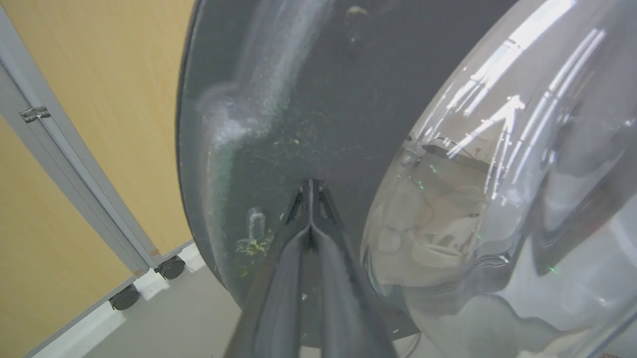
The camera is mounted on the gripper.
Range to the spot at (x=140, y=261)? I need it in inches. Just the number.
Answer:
25.7
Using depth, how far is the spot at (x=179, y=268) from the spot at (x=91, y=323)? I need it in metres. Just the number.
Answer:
0.248
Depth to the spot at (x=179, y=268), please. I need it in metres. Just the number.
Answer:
0.718
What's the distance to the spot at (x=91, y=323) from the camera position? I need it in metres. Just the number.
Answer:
0.610
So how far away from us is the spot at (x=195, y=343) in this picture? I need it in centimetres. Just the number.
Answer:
55.5
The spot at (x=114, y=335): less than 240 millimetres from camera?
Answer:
No
